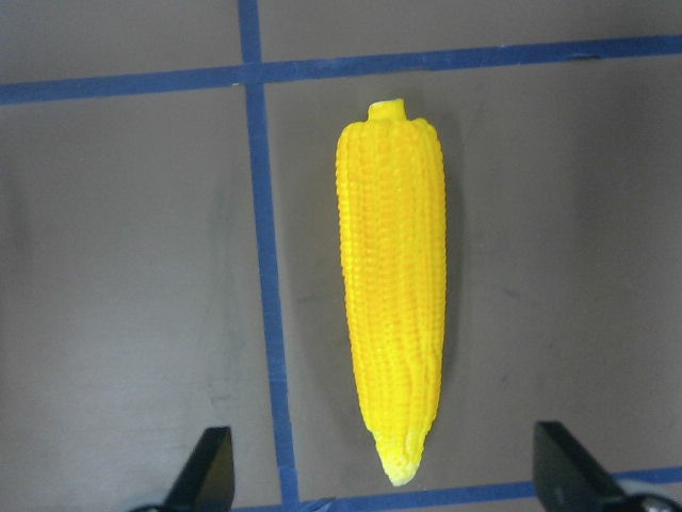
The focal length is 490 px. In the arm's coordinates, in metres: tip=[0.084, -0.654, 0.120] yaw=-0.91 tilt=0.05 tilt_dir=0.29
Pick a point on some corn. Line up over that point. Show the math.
Corn: pixel (389, 157)
Spot straight below the gripper: (367, 374)
Error right in the image ≈ 0.010 m
Error up in the image ≈ 0.100 m
Image right, in the arm's axes = (cos(yaw), sin(yaw)) = (cos(-0.91), sin(-0.91)) = (0.614, -0.790)
Image up, in the arm's axes = (-sin(yaw), cos(yaw)) = (0.790, 0.614)
Move = error right * image right + error up * image up = 0.010 * (0.614, -0.790) + 0.100 * (0.790, 0.614) = (0.085, 0.054) m
New position = tip + move = (0.084, -0.654) + (0.085, 0.054) = (0.169, -0.600) m
Length of the move = sqrt(0.085^2 + 0.054^2) = 0.101 m
Already lined up (within 0.02 m)? 0.101 >= 0.02, so no
